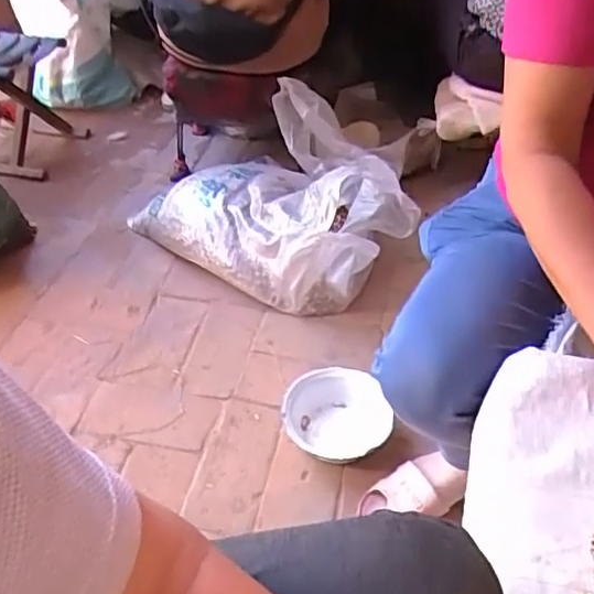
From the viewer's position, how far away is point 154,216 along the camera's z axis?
129.2cm

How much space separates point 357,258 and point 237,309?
0.26m

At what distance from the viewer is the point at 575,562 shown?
0.48 m

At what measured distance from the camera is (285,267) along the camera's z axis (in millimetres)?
1165

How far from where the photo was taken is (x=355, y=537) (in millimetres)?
402

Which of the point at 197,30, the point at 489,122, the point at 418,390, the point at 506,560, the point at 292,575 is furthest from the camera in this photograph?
the point at 489,122

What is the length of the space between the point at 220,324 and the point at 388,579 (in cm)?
87.9

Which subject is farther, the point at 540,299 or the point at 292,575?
the point at 540,299

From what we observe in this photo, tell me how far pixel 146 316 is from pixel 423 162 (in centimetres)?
80.0

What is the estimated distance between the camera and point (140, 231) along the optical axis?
1377 millimetres

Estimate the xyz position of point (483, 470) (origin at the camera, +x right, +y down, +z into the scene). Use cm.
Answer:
(15.6, 14.5, 52.6)

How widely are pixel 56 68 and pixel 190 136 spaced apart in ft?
1.28

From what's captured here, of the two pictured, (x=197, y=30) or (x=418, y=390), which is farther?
(x=197, y=30)

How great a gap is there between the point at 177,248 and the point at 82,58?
28.83 inches

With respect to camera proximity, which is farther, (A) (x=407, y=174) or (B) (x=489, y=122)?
(A) (x=407, y=174)

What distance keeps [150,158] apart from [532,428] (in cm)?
125.1

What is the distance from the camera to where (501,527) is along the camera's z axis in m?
0.49

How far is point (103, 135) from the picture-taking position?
164.0 cm

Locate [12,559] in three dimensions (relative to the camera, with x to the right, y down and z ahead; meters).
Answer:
(-0.114, 0.105, 0.254)

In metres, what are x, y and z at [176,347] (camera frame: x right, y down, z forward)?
(-0.217, 0.091, 1.136)

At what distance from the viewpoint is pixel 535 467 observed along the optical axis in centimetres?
53.4

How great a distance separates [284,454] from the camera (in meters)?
1.01

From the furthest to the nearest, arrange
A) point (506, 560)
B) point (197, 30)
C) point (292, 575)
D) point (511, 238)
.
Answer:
point (197, 30), point (511, 238), point (506, 560), point (292, 575)
